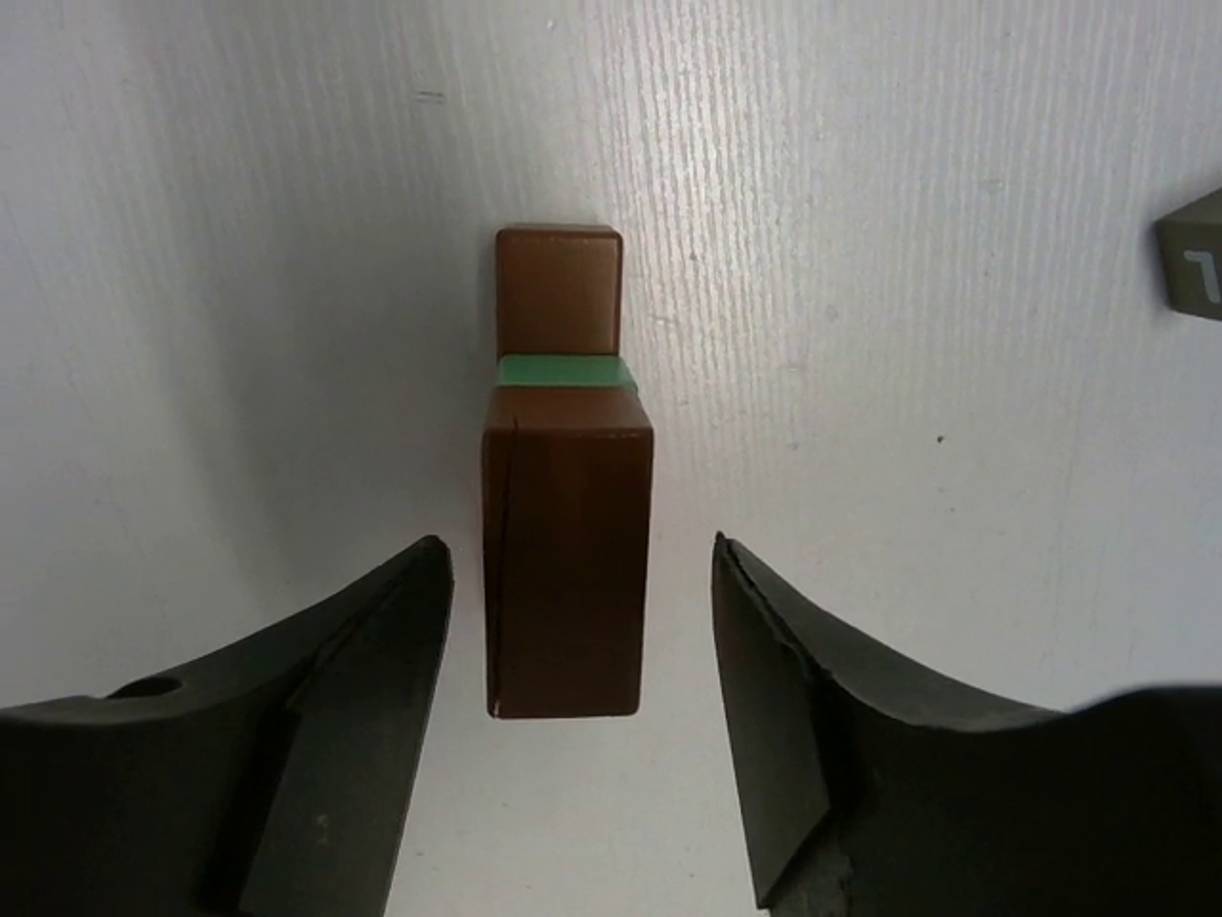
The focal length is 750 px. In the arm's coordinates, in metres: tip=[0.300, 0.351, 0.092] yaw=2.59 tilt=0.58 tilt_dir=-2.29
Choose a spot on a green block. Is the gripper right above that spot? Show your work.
Green block: at (537, 371)
Going straight down, the gripper lands at: (579, 553)
Error right in the image ≈ -0.008 m
Error up in the image ≈ 0.032 m
Image right, in the arm's axes = (cos(yaw), sin(yaw)) = (cos(2.59), sin(2.59)) = (-0.852, 0.524)
Image up, in the arm's axes = (-sin(yaw), cos(yaw)) = (-0.524, -0.852)
Move = error right × image right + error up × image up = -0.008 × (-0.852, 0.524) + 0.032 × (-0.524, -0.852) = (-0.010, -0.031) m
New position = tip + move = (0.300, 0.351) + (-0.010, -0.031) = (0.290, 0.320) m
Distance to move = √((-0.010)² + (-0.031)²) = 0.033 m
Lined up (within 0.02 m)? 0.033 ≥ 0.02, so no
